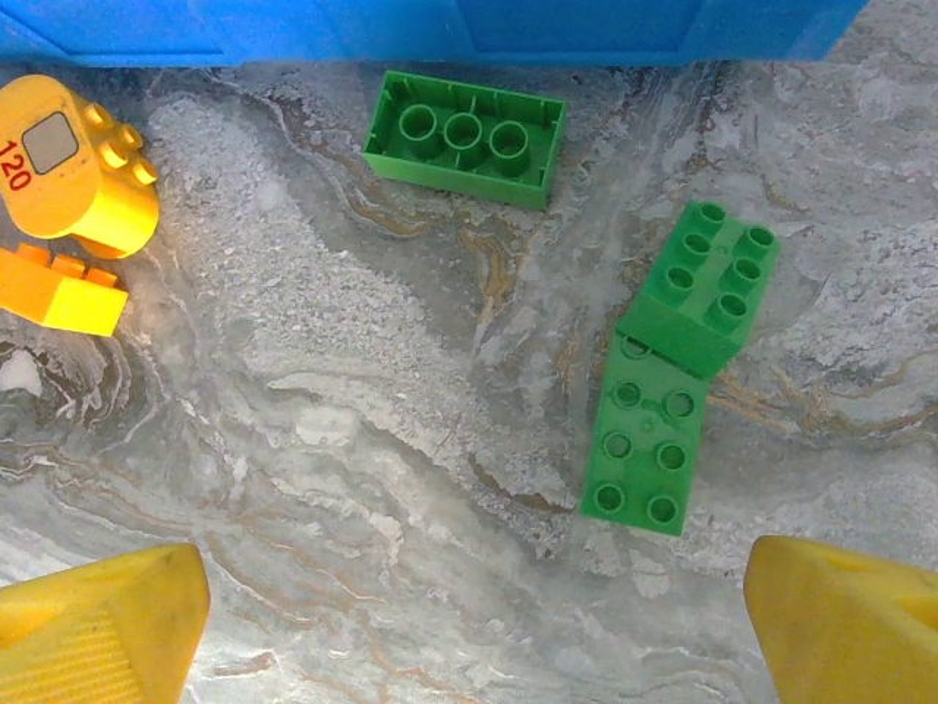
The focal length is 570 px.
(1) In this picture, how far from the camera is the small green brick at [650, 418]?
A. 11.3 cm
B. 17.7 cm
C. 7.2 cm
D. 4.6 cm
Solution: B
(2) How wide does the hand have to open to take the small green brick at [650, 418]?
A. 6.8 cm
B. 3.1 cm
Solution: B
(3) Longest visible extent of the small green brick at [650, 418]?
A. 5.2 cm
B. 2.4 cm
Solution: A
